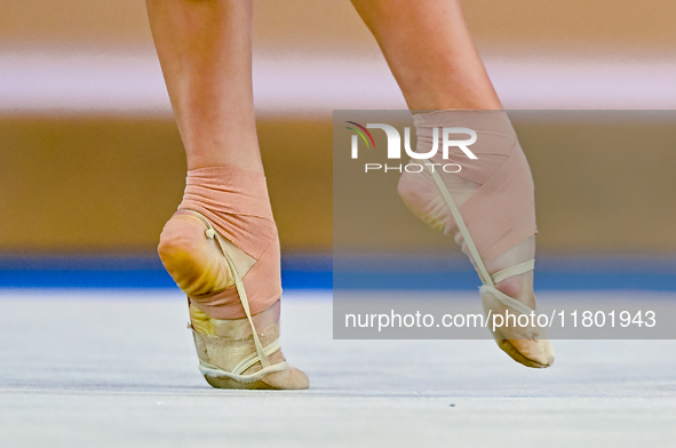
**distance the spot at [346, 136] and the spot at [397, 304]
A) 17.9 cm
B) 32.3 cm**
A

**For this image, determine the depth of the beige gymnastics half shoe at [499, 302].
A) 107.2 cm
B) 28.4 cm
C) 68.8 cm
D) 44.2 cm**
A

**Under 230 cm from the camera, the elastic strap across foot at [241, 296]?
A) Yes
B) No**
A

**Give me the depth of the spot at [201, 39].
A) 102.2 cm
B) 188.9 cm**
A

**The spot at [397, 304] is how far from the camera?
A) 117.7 cm
B) 56.8 cm**
A

**How much distance separates the camera from the spot at [496, 192]?
A) 107.5 cm
B) 42.6 cm
C) 67.6 cm
D) 170.8 cm**
A

**If you stretched a string from the beige gymnastics half shoe at [499, 302] straight to the spot at [201, 39], how long would it be?
A) 18.3 cm
B) 71.0 cm
C) 36.1 cm**
C

